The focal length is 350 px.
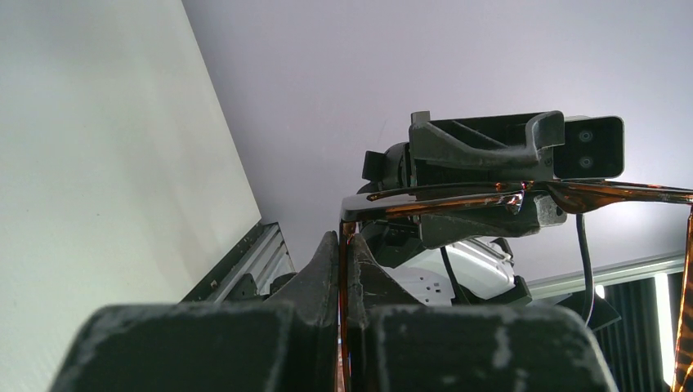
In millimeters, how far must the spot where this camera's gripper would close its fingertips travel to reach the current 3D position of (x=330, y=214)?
650

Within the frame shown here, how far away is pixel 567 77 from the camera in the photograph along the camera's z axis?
2.242ft

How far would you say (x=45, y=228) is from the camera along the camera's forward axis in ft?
0.99

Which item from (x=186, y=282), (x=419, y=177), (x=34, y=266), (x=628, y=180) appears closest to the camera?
(x=419, y=177)

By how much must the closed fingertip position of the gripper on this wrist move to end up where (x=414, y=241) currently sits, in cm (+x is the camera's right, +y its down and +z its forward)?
(6.1, 2.1, 17.1)

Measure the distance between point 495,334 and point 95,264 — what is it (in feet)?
1.33

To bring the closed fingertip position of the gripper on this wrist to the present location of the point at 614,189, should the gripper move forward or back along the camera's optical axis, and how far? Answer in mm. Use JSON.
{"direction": "back", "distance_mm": 27}

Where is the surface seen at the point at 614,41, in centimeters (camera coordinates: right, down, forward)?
(50.4, -30.0, 66.2)

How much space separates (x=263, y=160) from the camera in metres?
0.77

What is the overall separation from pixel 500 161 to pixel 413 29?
0.62 meters

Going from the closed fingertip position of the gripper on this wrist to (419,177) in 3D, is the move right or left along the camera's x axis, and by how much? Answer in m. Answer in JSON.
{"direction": "right", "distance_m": 0.043}

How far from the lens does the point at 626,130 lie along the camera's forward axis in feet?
2.31

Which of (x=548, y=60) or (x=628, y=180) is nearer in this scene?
(x=548, y=60)

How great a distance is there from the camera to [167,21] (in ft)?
1.90

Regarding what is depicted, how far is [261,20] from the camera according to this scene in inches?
27.10

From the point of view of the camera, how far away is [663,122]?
27.45 inches

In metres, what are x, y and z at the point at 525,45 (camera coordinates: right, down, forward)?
(0.339, -0.296, 0.672)

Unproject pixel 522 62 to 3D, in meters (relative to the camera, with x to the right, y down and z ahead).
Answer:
(0.337, -0.266, 0.681)

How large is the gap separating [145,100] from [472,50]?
577 millimetres

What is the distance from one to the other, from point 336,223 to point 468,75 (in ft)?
1.36

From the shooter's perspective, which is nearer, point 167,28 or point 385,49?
point 167,28

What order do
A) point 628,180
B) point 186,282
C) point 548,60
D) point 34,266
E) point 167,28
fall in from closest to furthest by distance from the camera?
point 34,266 < point 186,282 < point 167,28 < point 548,60 < point 628,180

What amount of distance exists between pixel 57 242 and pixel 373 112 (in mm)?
562

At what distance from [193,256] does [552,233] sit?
707 mm

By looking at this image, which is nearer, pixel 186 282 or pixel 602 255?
pixel 186 282

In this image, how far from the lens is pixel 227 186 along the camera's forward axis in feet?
2.10

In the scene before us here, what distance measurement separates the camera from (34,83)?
326 mm
